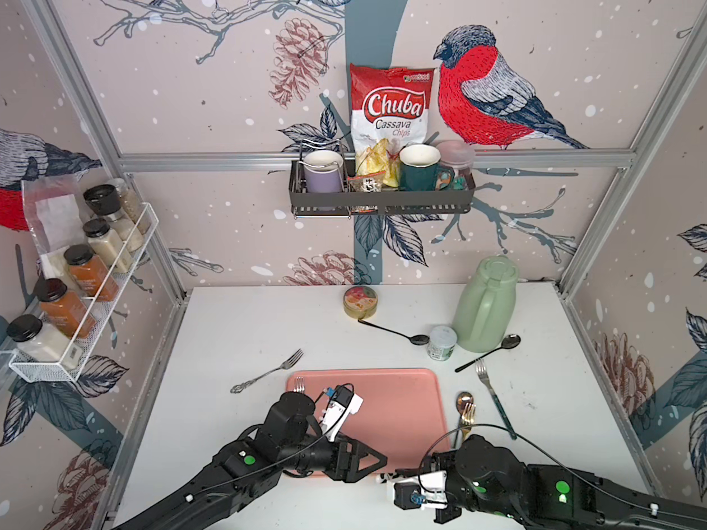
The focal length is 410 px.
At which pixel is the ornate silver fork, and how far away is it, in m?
(284, 366), 1.062 m
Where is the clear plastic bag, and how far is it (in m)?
(57, 228), 0.720 m
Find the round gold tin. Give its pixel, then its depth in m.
(359, 303), 1.156 m
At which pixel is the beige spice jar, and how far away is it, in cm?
(106, 246), 77.4 cm
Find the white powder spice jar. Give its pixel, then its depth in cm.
(37, 342), 61.4 cm
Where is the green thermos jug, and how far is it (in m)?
(484, 308), 0.919 m
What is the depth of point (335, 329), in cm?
115.0
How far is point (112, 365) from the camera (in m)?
0.96
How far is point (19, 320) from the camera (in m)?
0.62
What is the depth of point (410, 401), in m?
0.99
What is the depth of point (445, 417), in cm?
96.3
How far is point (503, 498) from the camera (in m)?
0.54
